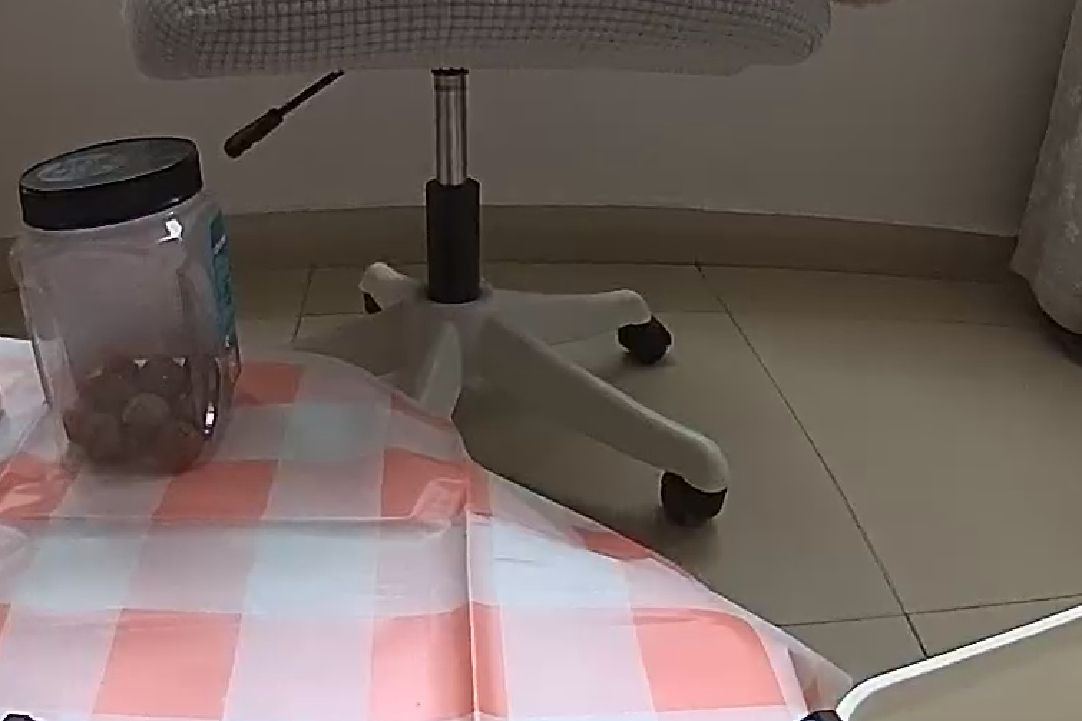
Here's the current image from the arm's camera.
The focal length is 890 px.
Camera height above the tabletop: 26.7 centimeters
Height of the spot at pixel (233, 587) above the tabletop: 0.0 centimeters
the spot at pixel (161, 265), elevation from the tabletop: 11.3 centimeters
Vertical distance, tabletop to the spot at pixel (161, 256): 11.7 centimeters
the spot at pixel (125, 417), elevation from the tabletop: 3.1 centimeters
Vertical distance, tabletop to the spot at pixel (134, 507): 0.0 centimeters
